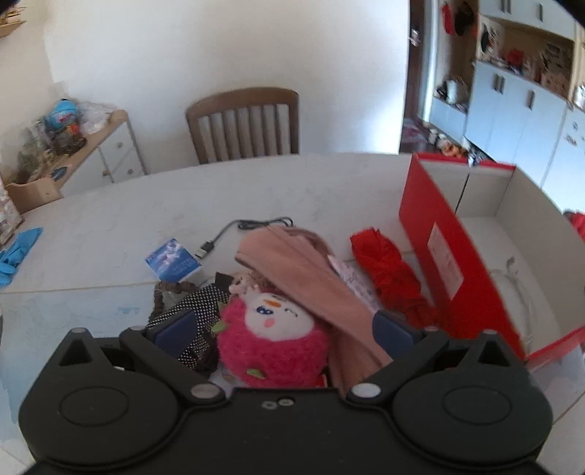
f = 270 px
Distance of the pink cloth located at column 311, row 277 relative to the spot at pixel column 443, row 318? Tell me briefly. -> Approximately 16.0 centimeters.
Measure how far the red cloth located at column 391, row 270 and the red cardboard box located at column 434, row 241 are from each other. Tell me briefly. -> About 6.4 centimeters, straight-line.
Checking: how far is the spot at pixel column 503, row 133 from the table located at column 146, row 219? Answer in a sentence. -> It comes to 239.3 centimeters.
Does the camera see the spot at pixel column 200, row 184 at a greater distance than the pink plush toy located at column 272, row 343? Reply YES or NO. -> YES.
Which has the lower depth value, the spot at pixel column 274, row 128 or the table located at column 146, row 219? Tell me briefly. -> Closer: the table located at column 146, row 219
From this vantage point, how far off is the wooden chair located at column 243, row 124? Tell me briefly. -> About 103.4 centimeters.
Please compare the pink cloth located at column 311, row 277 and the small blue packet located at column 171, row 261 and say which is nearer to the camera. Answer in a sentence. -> I'd say the pink cloth.
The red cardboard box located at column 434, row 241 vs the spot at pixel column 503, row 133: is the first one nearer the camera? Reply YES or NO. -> YES.
